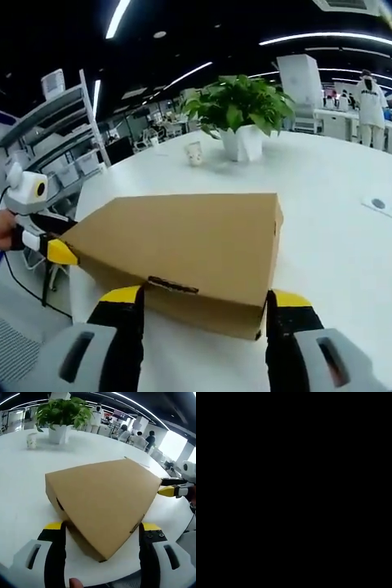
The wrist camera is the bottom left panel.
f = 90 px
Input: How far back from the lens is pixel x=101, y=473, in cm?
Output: 15.9 centimetres
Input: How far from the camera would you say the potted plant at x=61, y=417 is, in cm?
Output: 29.3 centimetres
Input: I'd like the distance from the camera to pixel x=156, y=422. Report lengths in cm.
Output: 358.8 centimetres
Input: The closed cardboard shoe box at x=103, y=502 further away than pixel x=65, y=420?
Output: no
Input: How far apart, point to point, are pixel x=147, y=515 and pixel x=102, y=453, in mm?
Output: 420 millimetres
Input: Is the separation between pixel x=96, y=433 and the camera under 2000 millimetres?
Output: no
